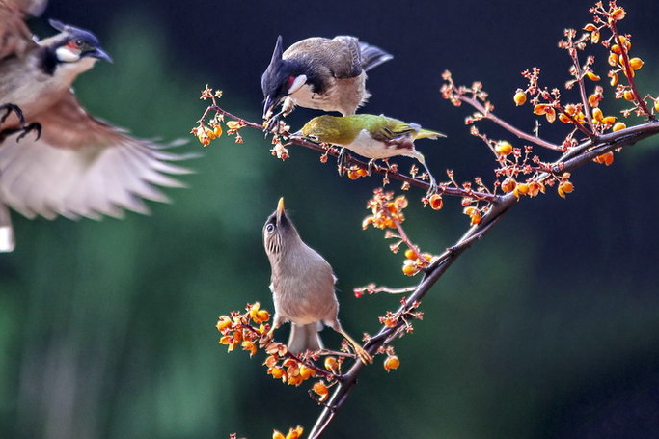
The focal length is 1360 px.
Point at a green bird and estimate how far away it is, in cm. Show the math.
Location: (370, 136)
Edge pixels: (304, 126), (443, 136)
Span in pixels = √((443 - 304)² + (136 - 126)²) = 139 px
Actual span ≈ 9.4 cm
Depth = focal length × actual span / span in pixels = 1360 × 9.4 / 139 = 92.0 cm
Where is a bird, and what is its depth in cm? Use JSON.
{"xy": [4, 100], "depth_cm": 103.5}
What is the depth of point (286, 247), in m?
0.963
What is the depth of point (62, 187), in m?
1.152
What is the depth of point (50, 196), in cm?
114.0
